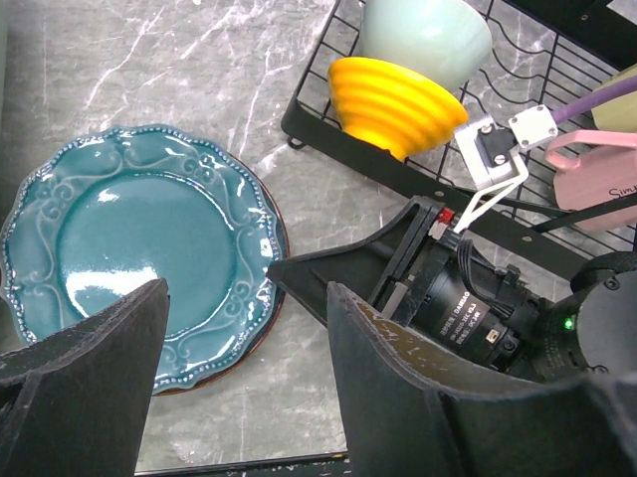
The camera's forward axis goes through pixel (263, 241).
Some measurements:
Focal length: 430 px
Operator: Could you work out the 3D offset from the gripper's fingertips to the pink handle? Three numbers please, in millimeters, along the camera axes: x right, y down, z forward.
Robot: (310, -116, 251)
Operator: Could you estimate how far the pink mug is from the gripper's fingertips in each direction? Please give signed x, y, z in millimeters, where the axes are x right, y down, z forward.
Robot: (333, -88, 224)
